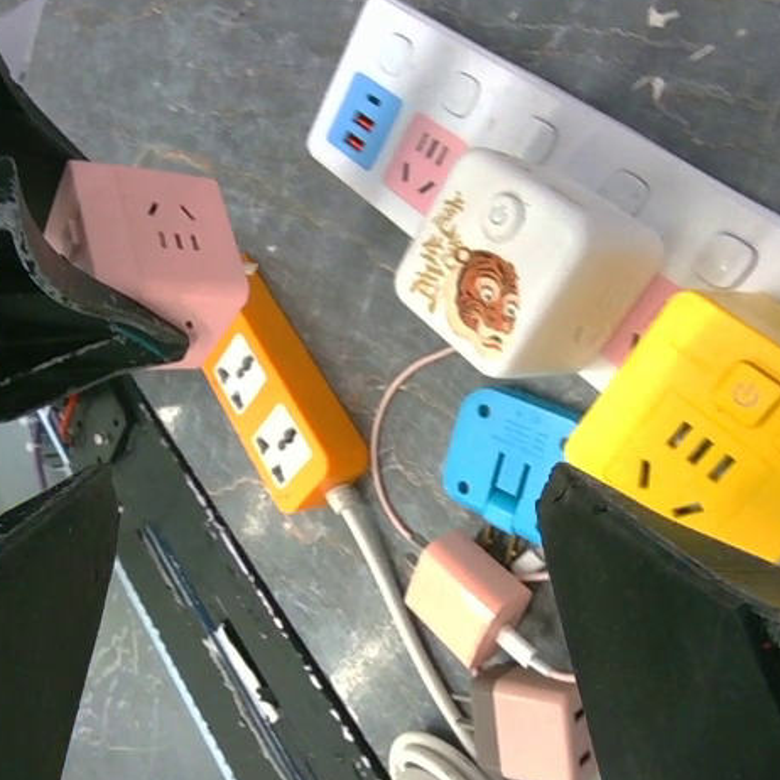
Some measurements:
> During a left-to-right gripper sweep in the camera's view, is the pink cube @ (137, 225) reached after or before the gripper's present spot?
before
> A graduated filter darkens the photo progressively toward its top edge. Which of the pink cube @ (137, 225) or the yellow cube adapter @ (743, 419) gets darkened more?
the pink cube
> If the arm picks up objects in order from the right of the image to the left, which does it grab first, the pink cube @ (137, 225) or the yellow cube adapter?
the yellow cube adapter
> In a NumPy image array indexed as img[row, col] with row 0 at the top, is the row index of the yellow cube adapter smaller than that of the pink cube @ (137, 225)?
no
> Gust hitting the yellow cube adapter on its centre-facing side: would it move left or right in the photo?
right
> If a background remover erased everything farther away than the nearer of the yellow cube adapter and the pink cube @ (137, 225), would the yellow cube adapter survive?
yes
